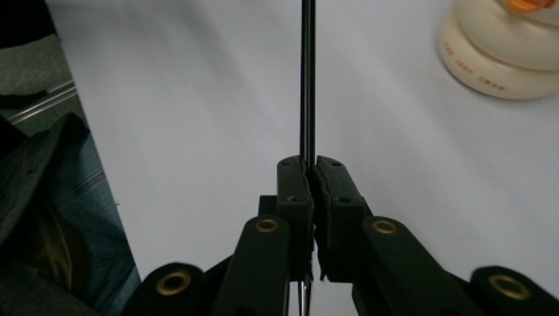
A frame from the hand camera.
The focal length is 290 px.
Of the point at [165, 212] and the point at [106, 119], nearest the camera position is the point at [165, 212].
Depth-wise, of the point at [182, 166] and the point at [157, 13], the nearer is the point at [182, 166].
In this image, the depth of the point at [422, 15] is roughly 9.4in.
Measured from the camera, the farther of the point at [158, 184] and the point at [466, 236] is the point at [158, 184].
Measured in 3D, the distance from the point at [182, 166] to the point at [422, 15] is 9.2in.
